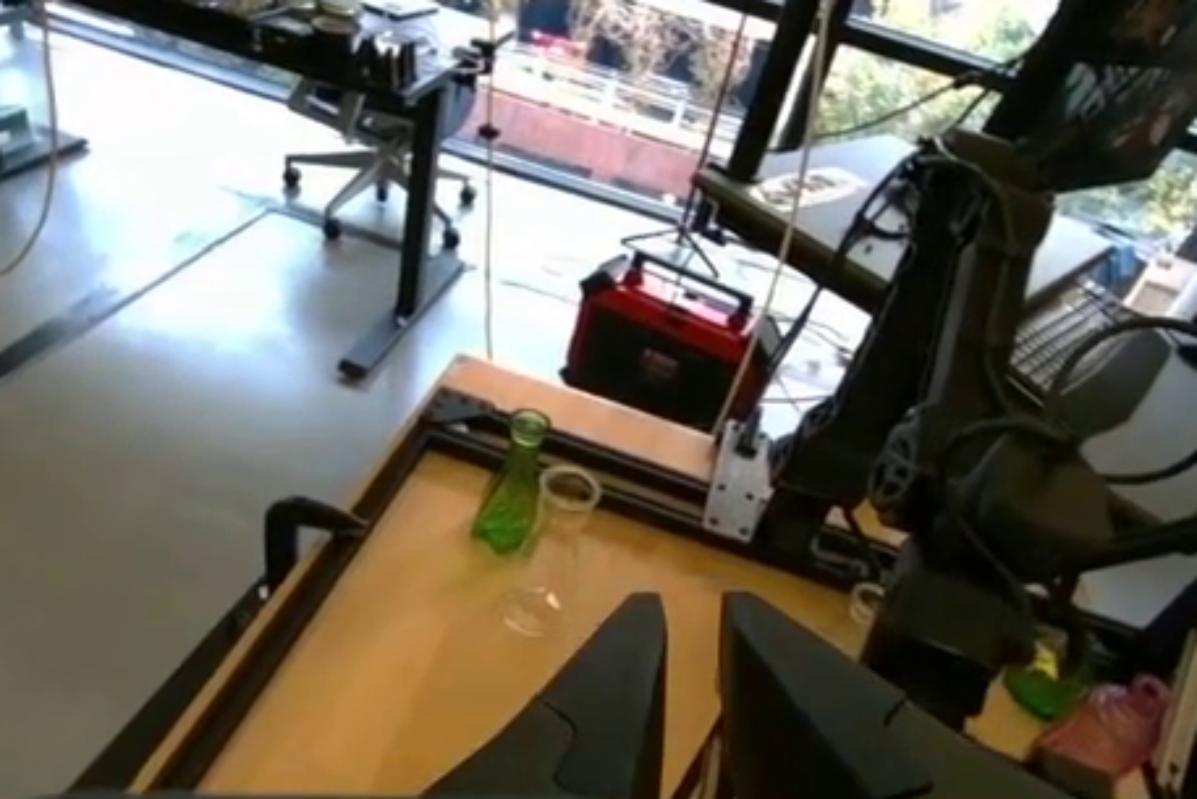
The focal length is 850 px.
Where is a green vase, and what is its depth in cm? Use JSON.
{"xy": [504, 525], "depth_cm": 75.8}
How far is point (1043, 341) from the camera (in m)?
1.144
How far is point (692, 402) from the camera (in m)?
2.154
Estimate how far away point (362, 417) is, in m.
2.173
